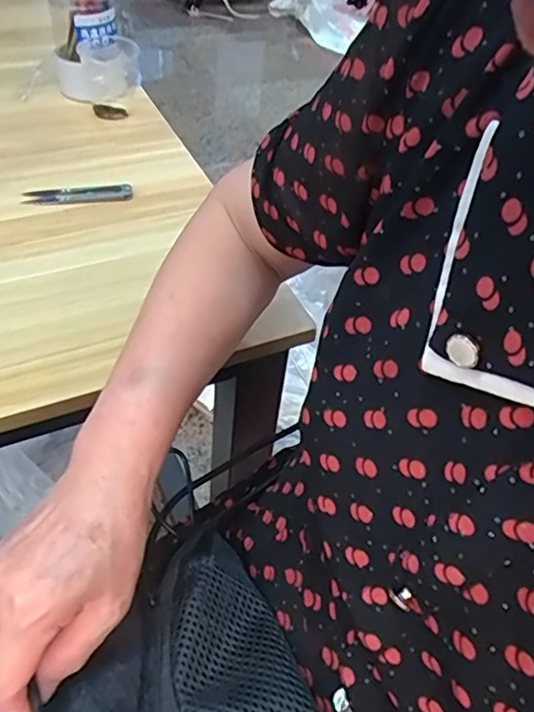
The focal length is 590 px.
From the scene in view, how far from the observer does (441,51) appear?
0.696 feet

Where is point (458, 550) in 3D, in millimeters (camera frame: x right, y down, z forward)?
(68, 69, 212)

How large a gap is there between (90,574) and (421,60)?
25.7 centimetres

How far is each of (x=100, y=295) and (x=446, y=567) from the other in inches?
13.86

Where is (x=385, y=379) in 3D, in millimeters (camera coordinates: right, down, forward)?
(48, 10, 240)

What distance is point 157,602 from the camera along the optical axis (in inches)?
13.03

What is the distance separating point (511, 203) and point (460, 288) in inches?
1.26

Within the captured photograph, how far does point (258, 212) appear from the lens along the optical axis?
0.34 meters

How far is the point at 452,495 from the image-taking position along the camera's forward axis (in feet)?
0.72

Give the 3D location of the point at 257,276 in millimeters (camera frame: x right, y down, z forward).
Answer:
(-6, -50, 372)

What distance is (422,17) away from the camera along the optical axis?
0.690 ft

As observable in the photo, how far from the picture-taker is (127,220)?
54.7 centimetres

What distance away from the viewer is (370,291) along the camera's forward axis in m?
0.24

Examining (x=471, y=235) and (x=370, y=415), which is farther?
(x=370, y=415)

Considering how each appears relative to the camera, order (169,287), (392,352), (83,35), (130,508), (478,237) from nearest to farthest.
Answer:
1. (478,237)
2. (392,352)
3. (130,508)
4. (169,287)
5. (83,35)

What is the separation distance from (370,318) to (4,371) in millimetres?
285

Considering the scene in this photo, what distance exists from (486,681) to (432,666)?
0.118 ft

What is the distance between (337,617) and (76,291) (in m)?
0.32

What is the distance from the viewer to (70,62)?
0.67 meters

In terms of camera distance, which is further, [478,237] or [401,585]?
[401,585]

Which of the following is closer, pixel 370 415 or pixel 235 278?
pixel 370 415

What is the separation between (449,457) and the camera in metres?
0.22

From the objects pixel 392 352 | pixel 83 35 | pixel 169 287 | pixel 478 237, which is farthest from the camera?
pixel 83 35
